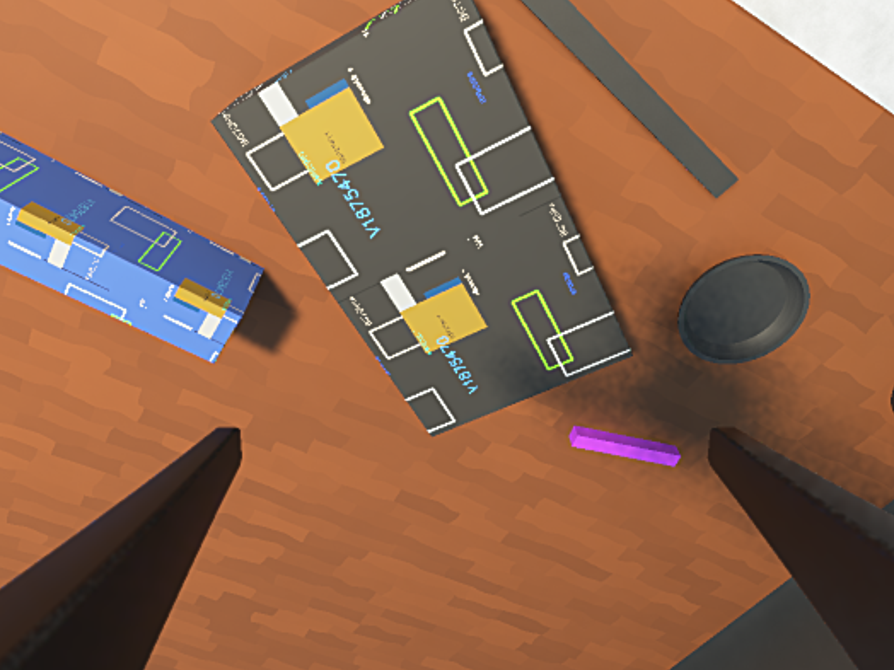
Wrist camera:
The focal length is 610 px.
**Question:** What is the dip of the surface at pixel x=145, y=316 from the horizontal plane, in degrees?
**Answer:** Approx. 0 degrees

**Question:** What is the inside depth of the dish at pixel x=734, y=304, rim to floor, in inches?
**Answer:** Approx. 0.4 inches

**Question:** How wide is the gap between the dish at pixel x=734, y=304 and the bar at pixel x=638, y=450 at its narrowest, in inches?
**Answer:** Approx. 3.6 inches

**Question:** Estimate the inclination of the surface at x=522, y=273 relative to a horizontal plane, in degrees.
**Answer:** Approx. 0 degrees

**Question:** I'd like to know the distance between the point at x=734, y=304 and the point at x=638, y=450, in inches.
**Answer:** Approx. 5.4 inches

